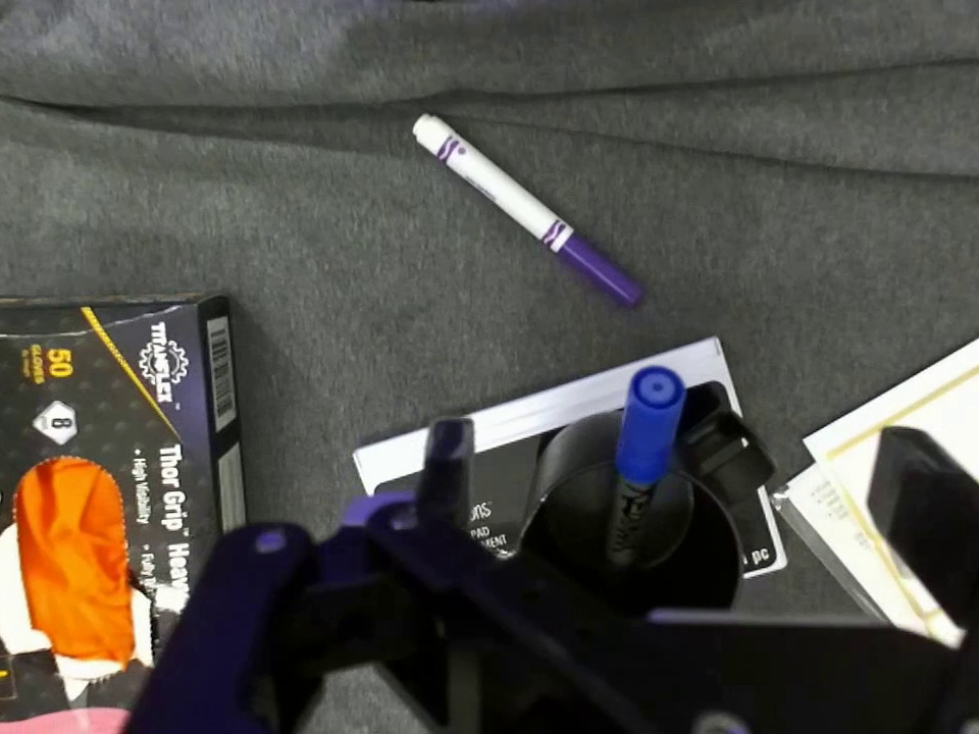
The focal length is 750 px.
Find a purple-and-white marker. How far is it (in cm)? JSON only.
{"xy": [527, 208], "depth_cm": 36.1}
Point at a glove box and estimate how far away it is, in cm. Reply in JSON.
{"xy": [93, 459], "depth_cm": 34.0}
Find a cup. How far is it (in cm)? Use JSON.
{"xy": [701, 546], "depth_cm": 31.5}
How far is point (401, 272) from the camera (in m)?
0.383
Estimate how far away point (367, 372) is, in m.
0.392
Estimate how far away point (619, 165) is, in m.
0.366
